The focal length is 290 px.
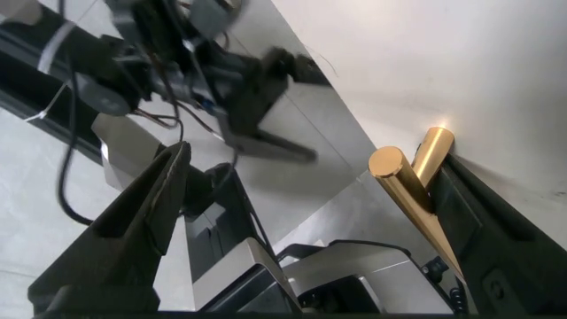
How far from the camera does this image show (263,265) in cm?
43.9

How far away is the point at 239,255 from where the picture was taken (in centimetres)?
48.0

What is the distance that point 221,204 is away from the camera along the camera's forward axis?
626mm

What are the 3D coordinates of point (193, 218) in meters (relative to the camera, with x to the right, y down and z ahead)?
(-0.200, 0.132, 0.640)

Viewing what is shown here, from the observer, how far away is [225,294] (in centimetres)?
43.4

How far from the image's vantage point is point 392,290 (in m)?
0.600

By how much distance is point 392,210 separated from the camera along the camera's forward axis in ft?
2.786

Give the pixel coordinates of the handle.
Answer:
(416, 181)

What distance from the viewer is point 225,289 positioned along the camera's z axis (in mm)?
440

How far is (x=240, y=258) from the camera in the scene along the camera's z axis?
1.551 feet
